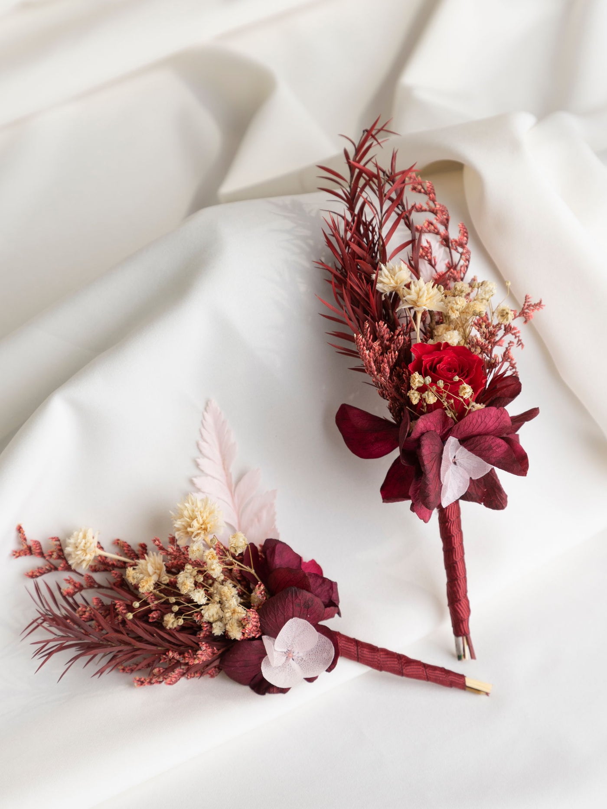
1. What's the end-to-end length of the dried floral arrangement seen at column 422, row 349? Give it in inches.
6.0 inches.
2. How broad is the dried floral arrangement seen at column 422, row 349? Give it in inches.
2.2 inches.
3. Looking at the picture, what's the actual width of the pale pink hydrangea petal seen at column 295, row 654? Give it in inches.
0.8 inches.
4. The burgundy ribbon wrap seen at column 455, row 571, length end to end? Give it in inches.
1.8 inches.
